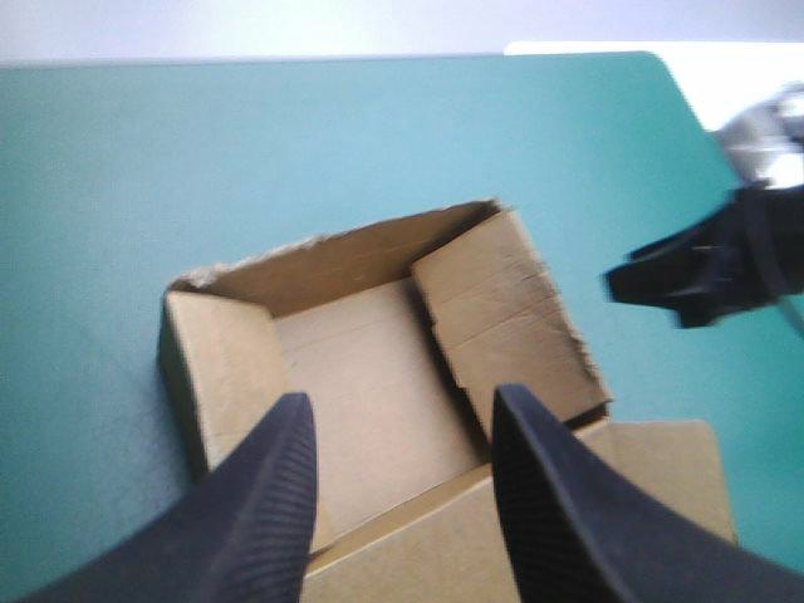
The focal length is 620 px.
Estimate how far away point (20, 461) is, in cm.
41.8
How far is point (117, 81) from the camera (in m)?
0.581
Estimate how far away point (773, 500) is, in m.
0.613
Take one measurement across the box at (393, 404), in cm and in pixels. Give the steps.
Physical size ~ 21.3 cm
Endpoints: (341, 234), (443, 562)
Size in pixels = sqrt((443 - 341)**2 + (562 - 234)**2) = 343 px
